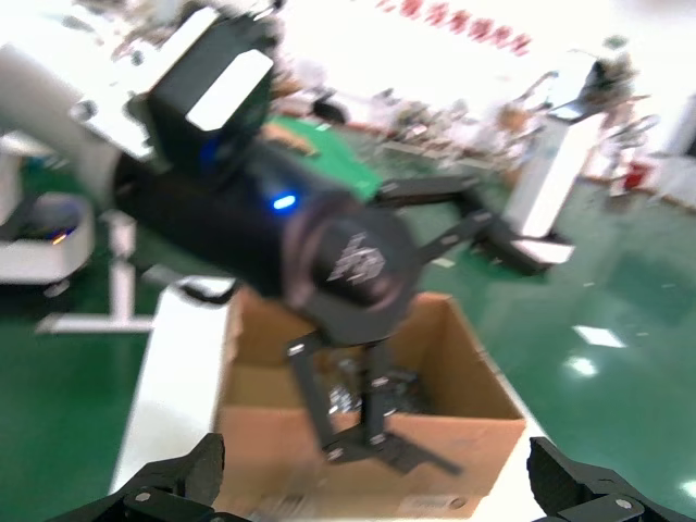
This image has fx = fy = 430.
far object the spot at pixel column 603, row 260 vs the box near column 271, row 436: the spot at pixel column 603, row 260
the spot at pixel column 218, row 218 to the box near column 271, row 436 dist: 0.9 feet
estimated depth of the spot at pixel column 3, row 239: 5.0 feet
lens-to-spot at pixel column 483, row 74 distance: 18.7 feet
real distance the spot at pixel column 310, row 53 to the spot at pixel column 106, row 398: 16.4 feet
